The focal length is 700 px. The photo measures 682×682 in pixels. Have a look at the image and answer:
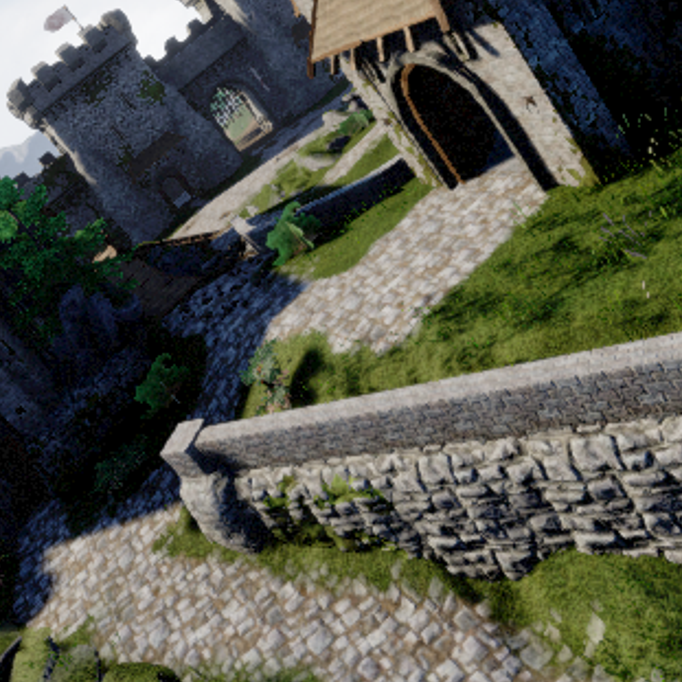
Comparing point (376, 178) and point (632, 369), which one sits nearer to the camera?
point (632, 369)

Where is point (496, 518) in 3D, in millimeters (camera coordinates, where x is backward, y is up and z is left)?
(-13446, -2917, -2532)

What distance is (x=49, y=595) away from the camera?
19403 millimetres

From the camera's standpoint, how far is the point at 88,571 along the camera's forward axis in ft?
63.3

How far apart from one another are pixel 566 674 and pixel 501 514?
2.60 metres

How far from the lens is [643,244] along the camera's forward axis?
12.7m

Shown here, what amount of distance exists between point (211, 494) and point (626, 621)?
835 centimetres

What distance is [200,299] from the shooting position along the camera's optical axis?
2413cm

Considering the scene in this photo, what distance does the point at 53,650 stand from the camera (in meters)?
17.5

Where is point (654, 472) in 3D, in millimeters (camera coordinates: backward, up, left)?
(-11498, -1751, -4378)

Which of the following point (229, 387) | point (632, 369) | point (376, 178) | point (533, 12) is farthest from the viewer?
point (376, 178)

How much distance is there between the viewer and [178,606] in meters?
17.2

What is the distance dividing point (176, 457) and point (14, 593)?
24.8 ft

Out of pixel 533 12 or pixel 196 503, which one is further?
pixel 196 503

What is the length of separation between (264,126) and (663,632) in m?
62.7

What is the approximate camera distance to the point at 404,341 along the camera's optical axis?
1500cm

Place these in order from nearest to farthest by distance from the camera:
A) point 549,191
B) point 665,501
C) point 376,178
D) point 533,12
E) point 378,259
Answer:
point 665,501, point 533,12, point 549,191, point 378,259, point 376,178

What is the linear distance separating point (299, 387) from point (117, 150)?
46442mm

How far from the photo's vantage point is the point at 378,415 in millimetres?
13615

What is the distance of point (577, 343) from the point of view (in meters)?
12.3

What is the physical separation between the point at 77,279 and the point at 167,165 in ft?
124

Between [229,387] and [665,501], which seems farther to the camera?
[229,387]

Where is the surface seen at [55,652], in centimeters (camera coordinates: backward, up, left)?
(-1749, -735, 695)
